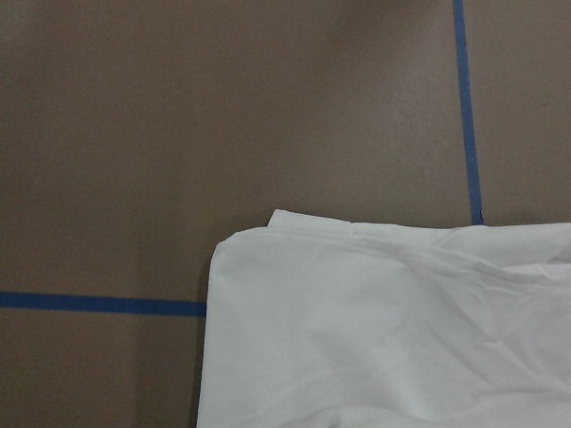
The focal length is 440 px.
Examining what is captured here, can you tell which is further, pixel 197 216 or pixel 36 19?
pixel 36 19

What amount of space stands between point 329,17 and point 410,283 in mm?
223

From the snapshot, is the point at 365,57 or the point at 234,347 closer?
the point at 234,347

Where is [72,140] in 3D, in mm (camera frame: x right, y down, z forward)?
(-148, -51, 304)

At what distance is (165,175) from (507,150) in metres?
0.26

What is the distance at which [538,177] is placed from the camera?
0.34 m

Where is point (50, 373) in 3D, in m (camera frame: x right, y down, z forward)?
(-0.141, 0.096, 0.261)

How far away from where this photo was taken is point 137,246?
0.947 ft

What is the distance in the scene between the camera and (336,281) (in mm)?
297

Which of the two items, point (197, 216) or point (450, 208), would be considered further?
point (450, 208)

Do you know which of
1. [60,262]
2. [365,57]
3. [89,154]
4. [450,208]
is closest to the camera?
[60,262]

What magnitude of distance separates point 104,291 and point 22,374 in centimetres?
6.6

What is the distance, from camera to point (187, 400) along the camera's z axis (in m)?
0.27

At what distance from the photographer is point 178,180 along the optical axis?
30.5 cm

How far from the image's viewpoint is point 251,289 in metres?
0.29

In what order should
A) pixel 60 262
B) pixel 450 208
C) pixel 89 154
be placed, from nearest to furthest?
pixel 60 262
pixel 89 154
pixel 450 208

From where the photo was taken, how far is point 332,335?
0.29m

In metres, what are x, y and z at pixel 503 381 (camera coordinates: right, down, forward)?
(0.143, 0.110, 0.290)

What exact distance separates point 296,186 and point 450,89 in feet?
0.51

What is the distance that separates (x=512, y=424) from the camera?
0.28m

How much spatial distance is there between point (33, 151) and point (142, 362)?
16.1 cm

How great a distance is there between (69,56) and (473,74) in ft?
1.04

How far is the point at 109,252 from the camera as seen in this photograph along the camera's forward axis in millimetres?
285
